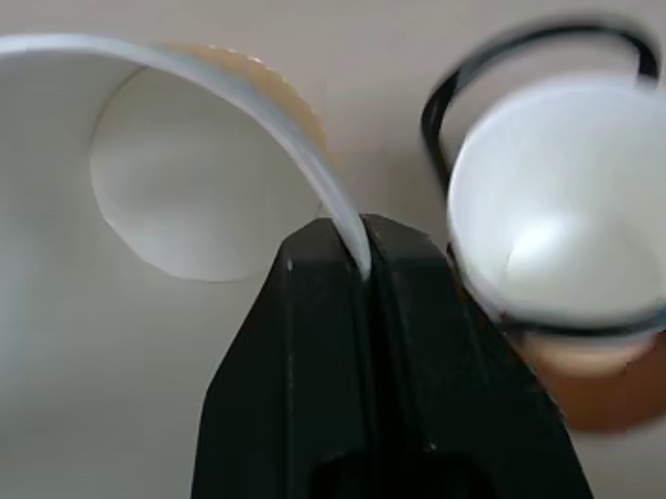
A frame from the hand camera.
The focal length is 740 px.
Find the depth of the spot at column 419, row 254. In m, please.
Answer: 0.079m.
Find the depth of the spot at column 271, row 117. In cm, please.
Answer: 8.2cm.
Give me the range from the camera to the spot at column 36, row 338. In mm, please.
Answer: 127mm.
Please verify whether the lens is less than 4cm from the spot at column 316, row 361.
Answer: No.
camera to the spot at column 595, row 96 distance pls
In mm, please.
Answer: 223mm.
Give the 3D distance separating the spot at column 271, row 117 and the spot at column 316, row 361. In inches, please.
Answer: 1.2in.
